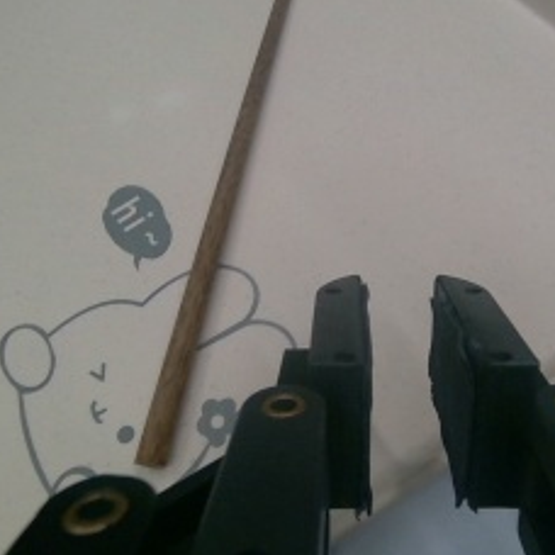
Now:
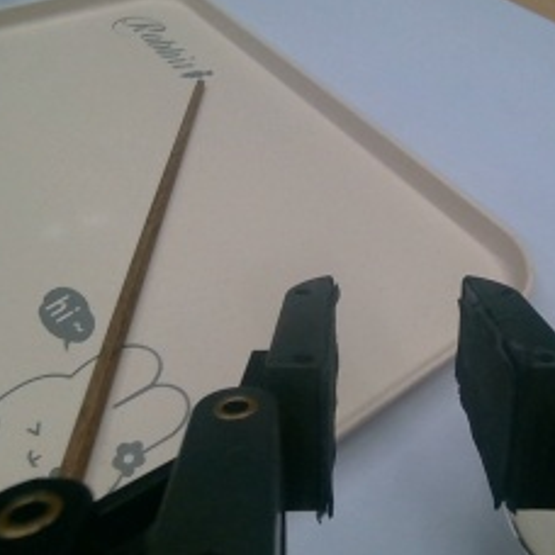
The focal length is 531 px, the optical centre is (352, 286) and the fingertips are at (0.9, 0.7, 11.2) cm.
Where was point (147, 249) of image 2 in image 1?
[244, 141]
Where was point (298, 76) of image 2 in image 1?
out of view
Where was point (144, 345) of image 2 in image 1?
[238, 268]
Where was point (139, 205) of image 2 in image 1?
[232, 81]
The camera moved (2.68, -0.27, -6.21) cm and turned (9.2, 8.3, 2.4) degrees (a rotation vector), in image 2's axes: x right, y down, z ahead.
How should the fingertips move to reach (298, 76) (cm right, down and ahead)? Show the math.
Same point in image 1: out of view, so can't triangulate
Depth by eye ≈ 33.0 cm
Right of the camera = (x − centre x) × depth ÷ focal length = (298 − 352) × 33.0 ÷ 531 = -3.4 cm
Down from the camera = (y − centre y) × depth ÷ focal length = (76 − 286) × 33.0 ÷ 531 = -13.1 cm
Offset = (right, down, depth) − fingertips = (-3.4, -13.1, 33.0) − (0.9, 0.7, 11.2) = (-4.3, -13.8, 21.8) cm
Between the fingers? no
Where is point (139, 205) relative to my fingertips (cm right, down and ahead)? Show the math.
Same point in image 1: (232, 81)
Lens distortion: small
Without the rotation = (232, 81) rotated by (-9.2, -8.3, -2.4) degrees = (149, 174)
Shift in y = 174 − 205 = -31 px
Pixels from centre = 174 − 286 = -112 px
Depth = (focal length × move down − pixels from centre × move ahead) ÷ shift = (531 × (-0.27) − (-112) × (-6.21)) ÷ (-31) = (-143.37 − 695.52) ÷ (-31) = -838.89 ÷ (-31) = 27.1 cm
Right of the camera = (x − centre x) × depth ÷ focal length = (139 − 352) × 27.1 ÷ 531 = -10.9 cm
Down from the camera = (y − centre y) × depth ÷ focal length = (205 − 286) × 27.1 ÷ 531 = -4.1 cm
Offset = (right, down, depth) − fingertips = (-10.9, -4.1, 27.1) − (0.9, 0.7, 11.2) = (-11.8, -4.8, 15.9) cm
Between the fingers? no
